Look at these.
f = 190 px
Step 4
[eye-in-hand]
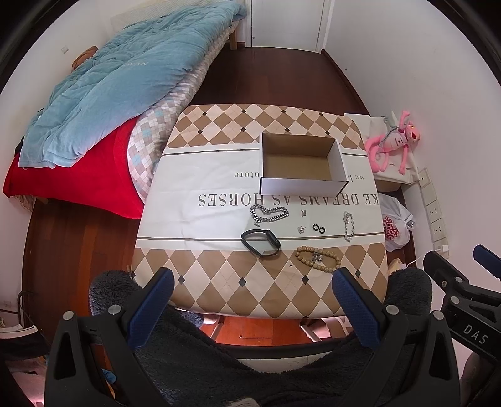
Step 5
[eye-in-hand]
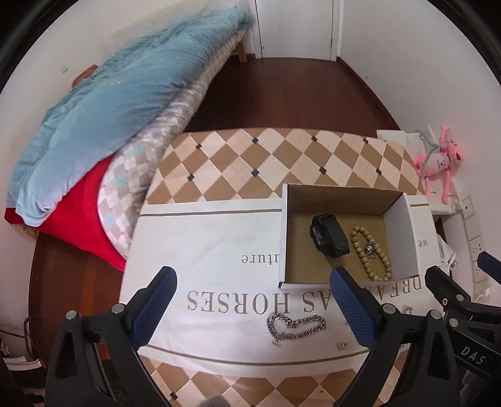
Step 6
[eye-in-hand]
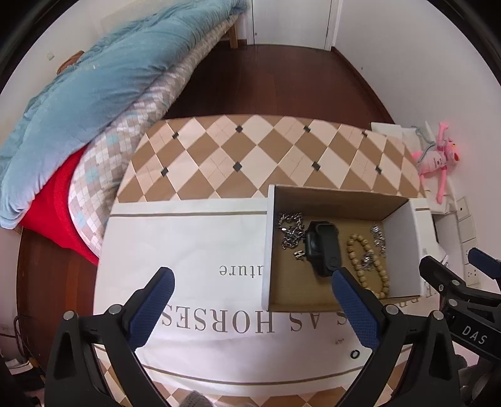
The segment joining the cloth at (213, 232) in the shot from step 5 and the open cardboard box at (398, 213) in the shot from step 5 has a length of 28.3 cm.
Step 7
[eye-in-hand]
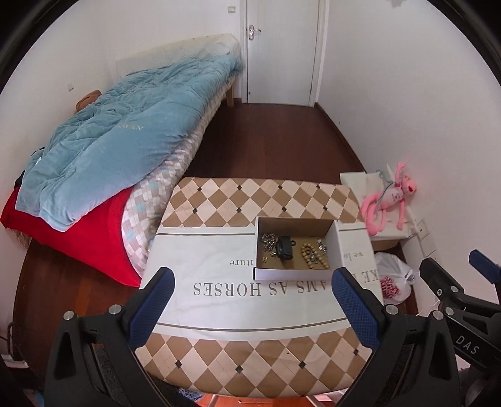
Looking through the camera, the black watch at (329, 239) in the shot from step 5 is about 21.6 cm away.
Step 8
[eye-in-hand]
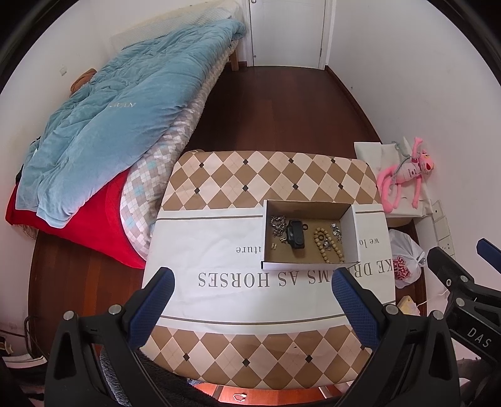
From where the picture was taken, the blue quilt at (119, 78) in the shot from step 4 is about 38.0 cm away.
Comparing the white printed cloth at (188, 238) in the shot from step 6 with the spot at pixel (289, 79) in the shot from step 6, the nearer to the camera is the white printed cloth at (188, 238) in the shot from step 6.
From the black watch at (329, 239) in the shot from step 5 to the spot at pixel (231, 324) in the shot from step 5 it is 16.9 cm.
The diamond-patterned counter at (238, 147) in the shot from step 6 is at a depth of 29.8 cm.
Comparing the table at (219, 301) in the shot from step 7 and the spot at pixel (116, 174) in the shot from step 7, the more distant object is the spot at pixel (116, 174) in the shot from step 7.
